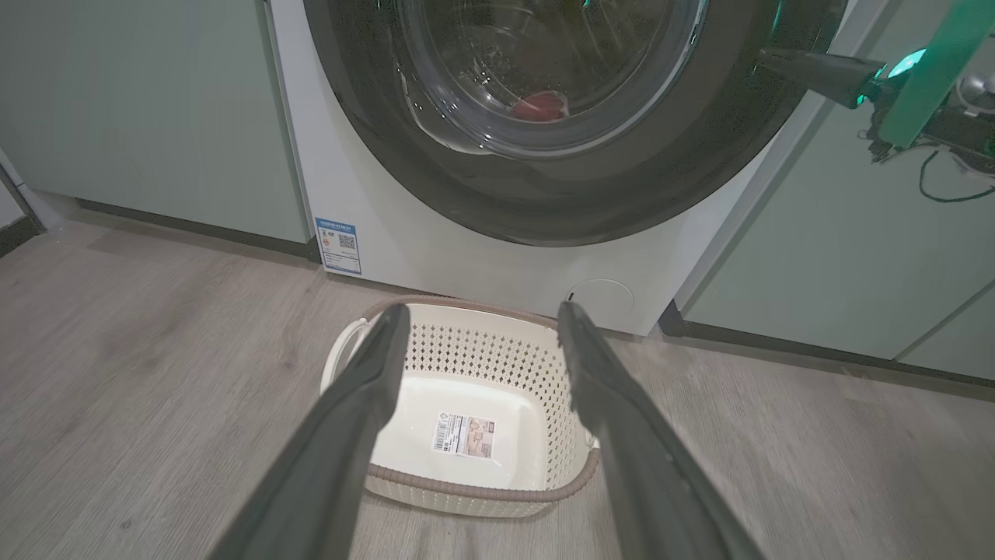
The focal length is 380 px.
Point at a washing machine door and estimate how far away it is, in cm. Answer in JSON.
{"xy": [544, 210], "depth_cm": 50.6}
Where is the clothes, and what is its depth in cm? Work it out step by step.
Pixel: (540, 105)
Edges: (510, 110), (568, 103)
Size in the image = √((568 - 510)² + (110 - 103)²) = 58 px
Real size ≈ 7.1 cm
Distance = focal length · real size / size in the image = 380 · 7.1 / 58 = 46.5 cm
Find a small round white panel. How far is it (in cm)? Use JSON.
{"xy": [601, 295], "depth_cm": 65.2}
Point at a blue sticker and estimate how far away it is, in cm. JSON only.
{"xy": [338, 244], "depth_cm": 66.7}
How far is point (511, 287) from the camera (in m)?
0.672
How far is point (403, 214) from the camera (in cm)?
59.9
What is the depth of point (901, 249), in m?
0.521
